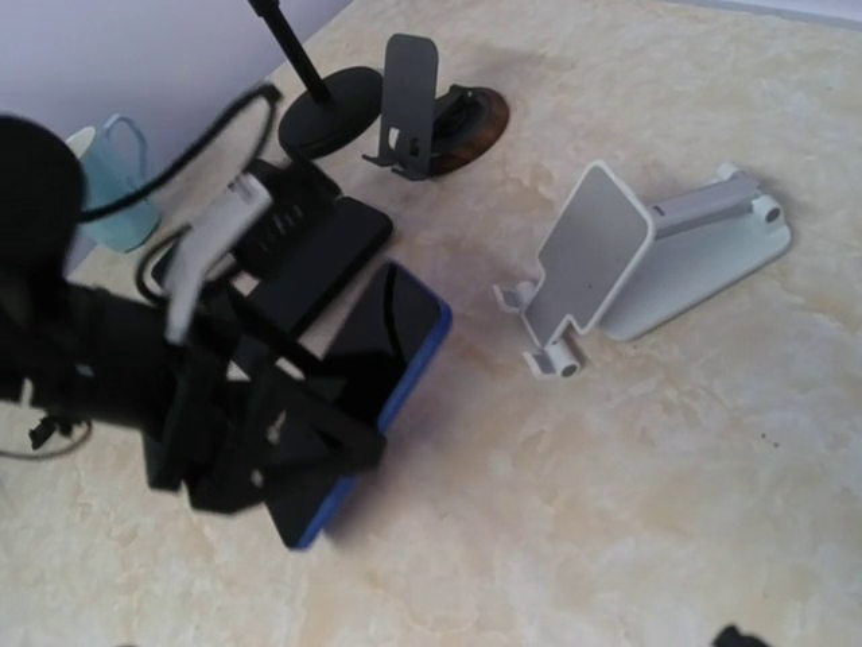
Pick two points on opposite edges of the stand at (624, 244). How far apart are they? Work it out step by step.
Actual size ≈ 14.7 cm
Edges: (509, 310), (748, 175)
Size in the image = √((748 − 509)² + (310 − 175)²) = 274 px
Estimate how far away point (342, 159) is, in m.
0.568
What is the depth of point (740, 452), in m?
0.283
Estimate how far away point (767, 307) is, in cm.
31.5
